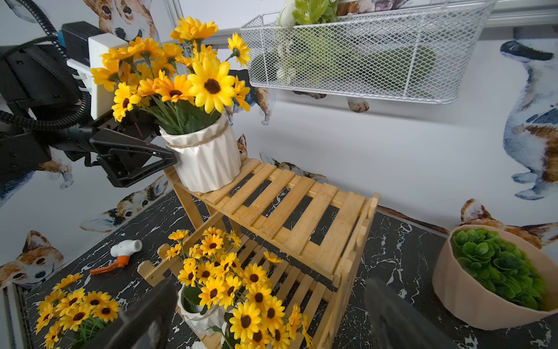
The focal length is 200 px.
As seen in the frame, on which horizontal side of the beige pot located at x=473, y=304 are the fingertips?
left
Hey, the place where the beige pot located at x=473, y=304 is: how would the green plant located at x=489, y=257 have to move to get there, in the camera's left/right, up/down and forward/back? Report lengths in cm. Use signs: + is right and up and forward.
(-2.7, -6.8, -0.3)
